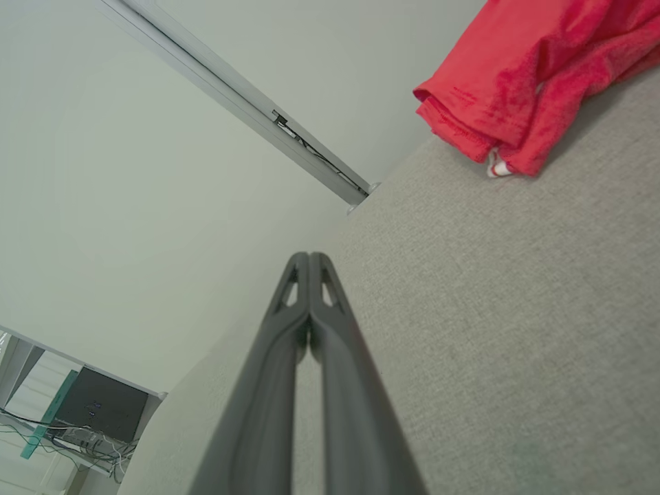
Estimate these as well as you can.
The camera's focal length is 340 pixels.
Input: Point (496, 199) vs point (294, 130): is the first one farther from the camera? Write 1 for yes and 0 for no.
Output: 0
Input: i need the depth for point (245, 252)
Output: About 84.2 cm from the camera.
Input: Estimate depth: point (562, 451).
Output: It's 14.7 cm away.
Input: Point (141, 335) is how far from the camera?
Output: Approximately 101.3 cm.
